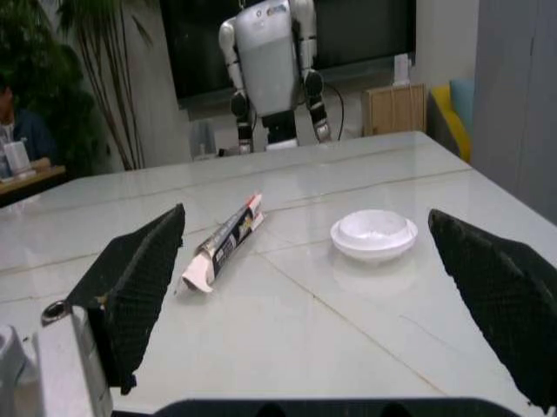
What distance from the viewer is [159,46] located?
2516 millimetres

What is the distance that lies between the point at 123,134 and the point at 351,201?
8.876 feet

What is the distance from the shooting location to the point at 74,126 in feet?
8.206

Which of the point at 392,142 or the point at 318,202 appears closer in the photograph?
the point at 318,202

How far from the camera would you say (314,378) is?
0.673 feet

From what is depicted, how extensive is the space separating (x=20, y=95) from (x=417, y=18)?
3082 mm

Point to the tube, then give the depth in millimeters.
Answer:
(226,242), 356 millimeters

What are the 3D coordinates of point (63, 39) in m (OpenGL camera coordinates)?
(-1.794, 1.049, -2.372)

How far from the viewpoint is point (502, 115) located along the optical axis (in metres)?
1.216

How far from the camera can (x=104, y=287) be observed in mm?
75

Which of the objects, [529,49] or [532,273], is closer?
[532,273]

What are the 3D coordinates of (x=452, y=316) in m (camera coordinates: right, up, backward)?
(0.146, -0.069, -0.231)

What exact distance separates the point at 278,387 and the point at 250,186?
46.2 centimetres

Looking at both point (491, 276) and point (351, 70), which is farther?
point (351, 70)

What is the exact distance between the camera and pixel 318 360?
217 millimetres

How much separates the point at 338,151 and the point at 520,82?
0.878 meters

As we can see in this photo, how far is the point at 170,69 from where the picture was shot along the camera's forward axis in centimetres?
255.2

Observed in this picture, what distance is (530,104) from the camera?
3.454 ft

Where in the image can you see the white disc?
(373, 235)
